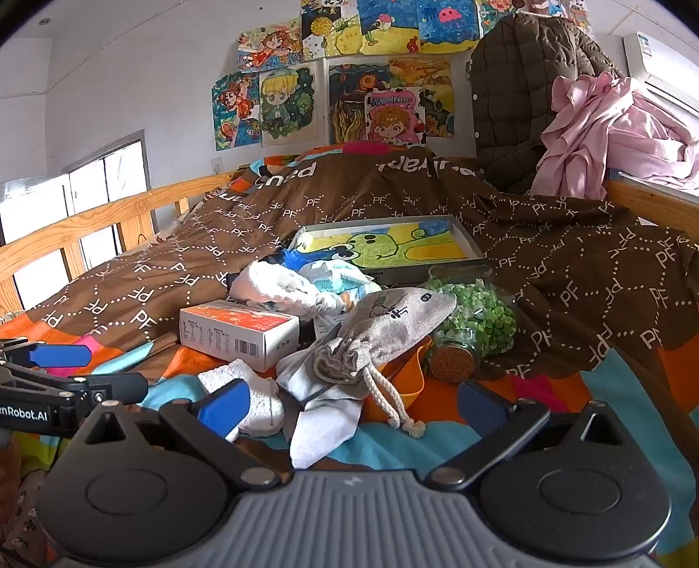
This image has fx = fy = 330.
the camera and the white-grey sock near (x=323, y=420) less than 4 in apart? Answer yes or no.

no

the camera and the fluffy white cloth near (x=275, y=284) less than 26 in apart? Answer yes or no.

yes

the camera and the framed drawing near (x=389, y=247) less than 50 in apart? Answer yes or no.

yes

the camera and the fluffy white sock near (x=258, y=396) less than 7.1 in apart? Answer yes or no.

no

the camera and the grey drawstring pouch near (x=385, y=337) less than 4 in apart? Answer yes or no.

no

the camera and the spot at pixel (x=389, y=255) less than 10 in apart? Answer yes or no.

no

